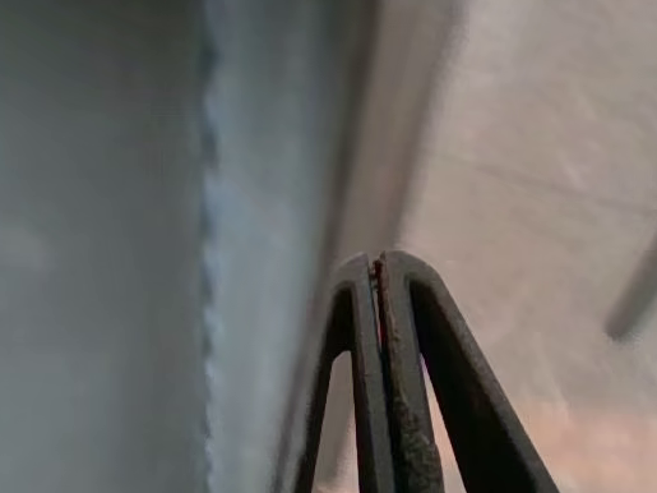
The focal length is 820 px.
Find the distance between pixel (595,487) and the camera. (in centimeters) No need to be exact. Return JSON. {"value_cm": 91}
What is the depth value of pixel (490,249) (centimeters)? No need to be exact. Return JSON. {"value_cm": 117}
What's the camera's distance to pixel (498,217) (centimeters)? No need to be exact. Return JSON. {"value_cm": 122}
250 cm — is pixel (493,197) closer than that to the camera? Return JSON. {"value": true}
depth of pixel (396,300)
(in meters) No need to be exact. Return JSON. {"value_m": 0.11}
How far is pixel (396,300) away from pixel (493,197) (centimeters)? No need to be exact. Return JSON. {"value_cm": 117}
